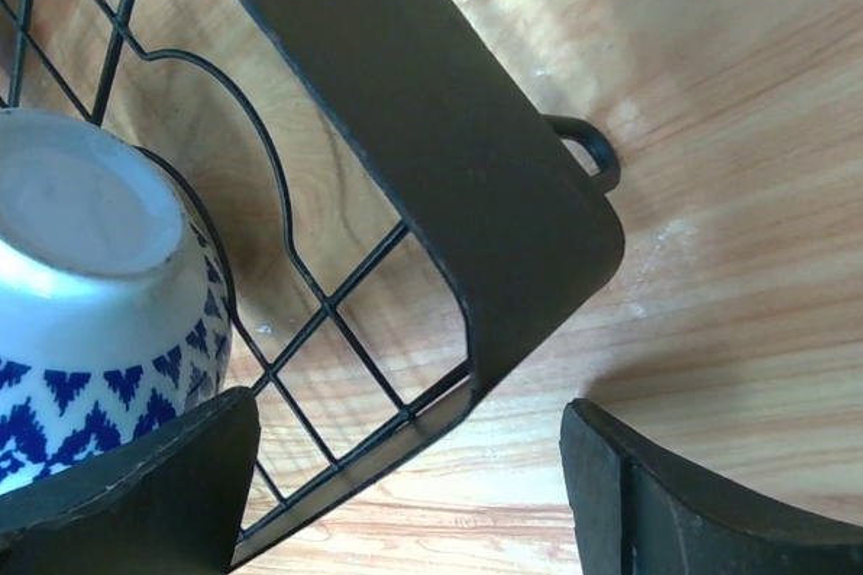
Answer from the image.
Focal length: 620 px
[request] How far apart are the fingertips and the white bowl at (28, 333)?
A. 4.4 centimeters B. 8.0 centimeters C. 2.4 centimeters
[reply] B. 8.0 centimeters
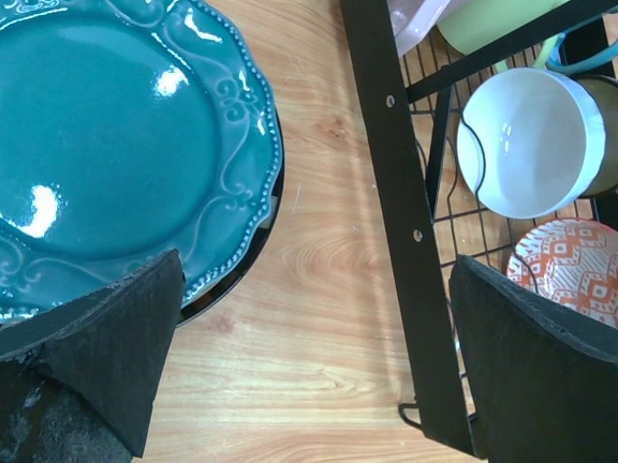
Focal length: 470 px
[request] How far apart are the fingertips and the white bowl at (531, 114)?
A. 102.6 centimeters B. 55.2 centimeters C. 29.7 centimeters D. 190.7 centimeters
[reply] C. 29.7 centimeters
